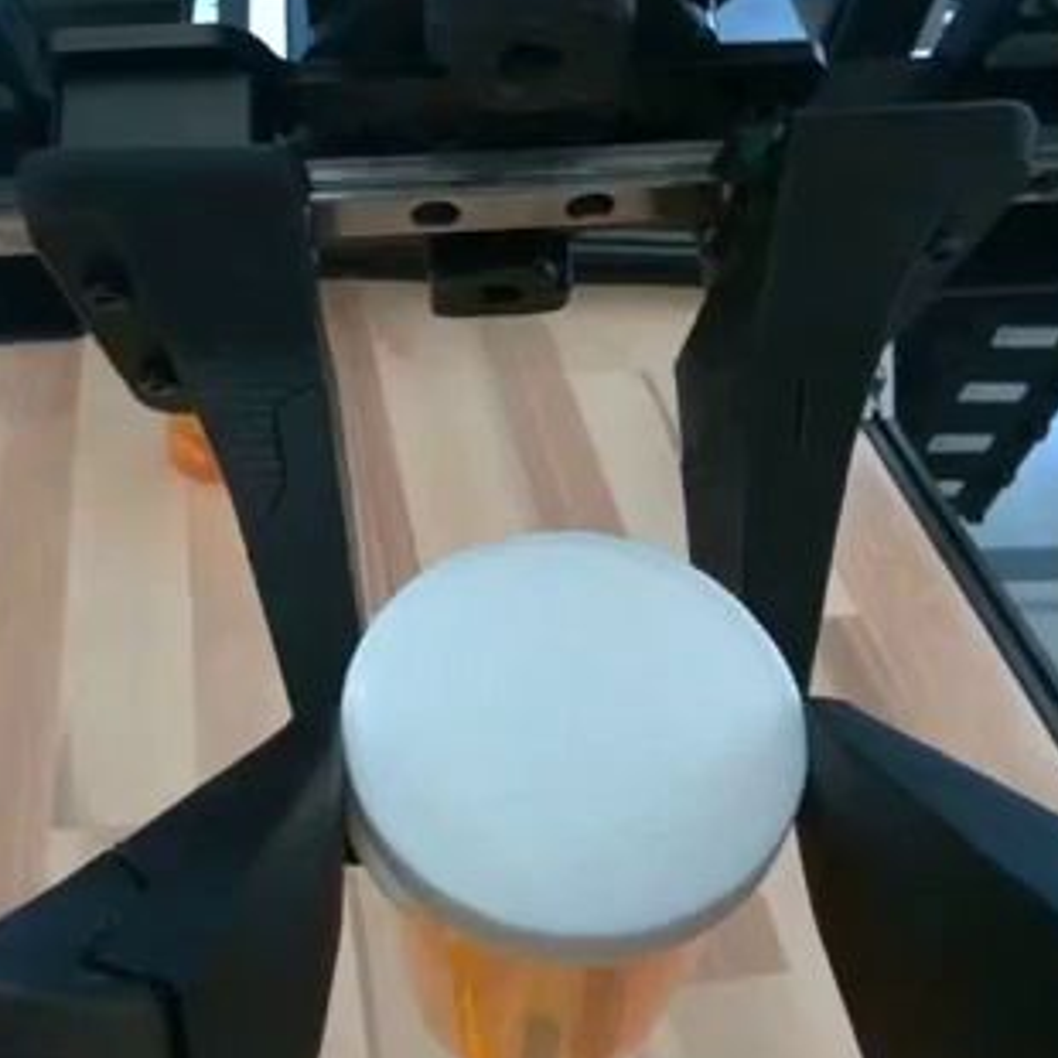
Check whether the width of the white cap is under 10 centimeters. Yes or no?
Yes.
